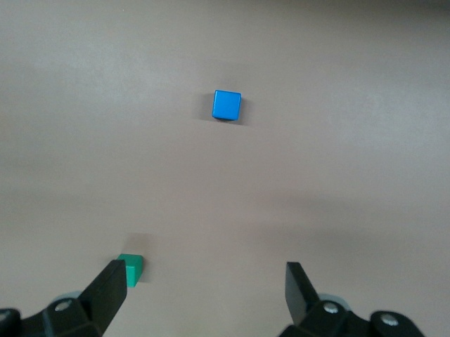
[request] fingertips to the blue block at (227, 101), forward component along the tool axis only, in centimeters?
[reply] Something like 36.2 cm.
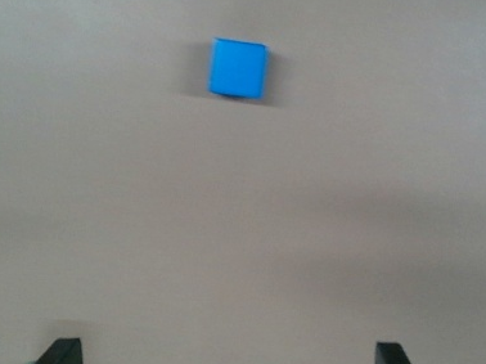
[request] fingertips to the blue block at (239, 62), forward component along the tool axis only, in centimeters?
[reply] Something like 31.1 cm.
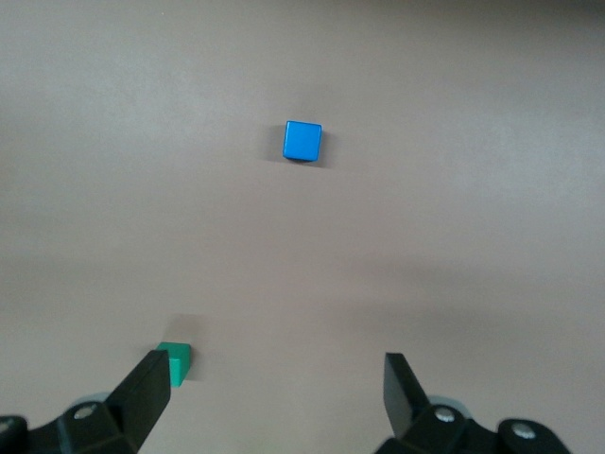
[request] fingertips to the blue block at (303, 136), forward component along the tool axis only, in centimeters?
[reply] Something like 36.1 cm.
